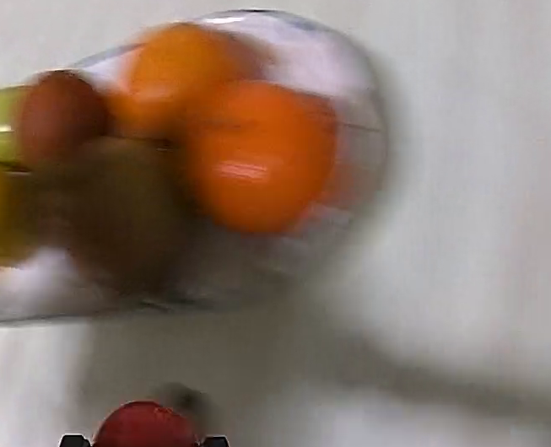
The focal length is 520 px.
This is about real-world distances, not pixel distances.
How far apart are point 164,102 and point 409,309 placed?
131 millimetres

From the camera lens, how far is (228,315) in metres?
0.22

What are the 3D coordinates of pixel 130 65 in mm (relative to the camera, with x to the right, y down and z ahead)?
(-62, -74, 227)

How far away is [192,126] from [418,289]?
4.24 inches

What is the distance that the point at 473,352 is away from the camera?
0.603ft

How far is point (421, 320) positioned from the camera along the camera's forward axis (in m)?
0.20

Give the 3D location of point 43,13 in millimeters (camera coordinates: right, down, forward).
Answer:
(-180, -185, 384)

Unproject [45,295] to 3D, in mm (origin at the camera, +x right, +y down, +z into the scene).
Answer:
(-116, 35, 245)

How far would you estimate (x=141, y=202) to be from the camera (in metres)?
0.20

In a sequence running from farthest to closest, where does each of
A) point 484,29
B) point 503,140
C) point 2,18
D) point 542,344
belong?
point 2,18 → point 484,29 → point 503,140 → point 542,344

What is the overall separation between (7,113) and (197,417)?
0.19 meters

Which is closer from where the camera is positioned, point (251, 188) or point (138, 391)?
point (251, 188)

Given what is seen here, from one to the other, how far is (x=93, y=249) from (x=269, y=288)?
7.5cm

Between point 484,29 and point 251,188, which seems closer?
point 251,188

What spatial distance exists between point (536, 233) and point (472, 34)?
0.11 meters

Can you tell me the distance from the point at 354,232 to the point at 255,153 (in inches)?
2.34

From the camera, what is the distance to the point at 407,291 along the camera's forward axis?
0.662ft

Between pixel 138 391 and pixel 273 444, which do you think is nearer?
pixel 273 444

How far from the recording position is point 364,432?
0.18 m

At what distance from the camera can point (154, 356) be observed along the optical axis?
8.90 inches

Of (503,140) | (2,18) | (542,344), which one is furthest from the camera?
(2,18)

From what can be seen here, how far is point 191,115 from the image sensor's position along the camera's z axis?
8.64 inches

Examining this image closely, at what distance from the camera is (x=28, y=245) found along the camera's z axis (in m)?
0.26
